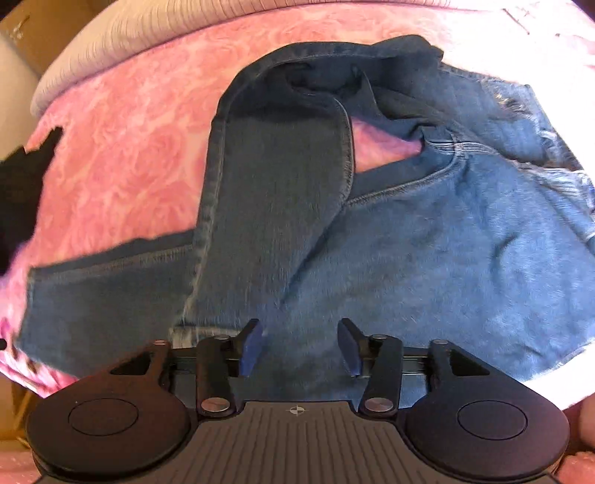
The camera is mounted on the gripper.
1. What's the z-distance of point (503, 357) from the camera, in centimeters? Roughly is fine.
About 18 cm
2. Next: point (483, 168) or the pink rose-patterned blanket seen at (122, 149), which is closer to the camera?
Point (483, 168)
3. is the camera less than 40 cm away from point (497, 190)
Yes
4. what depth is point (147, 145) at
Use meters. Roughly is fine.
About 0.39 m
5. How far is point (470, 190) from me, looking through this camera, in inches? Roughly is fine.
About 9 in
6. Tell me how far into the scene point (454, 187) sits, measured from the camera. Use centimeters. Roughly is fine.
About 25 cm
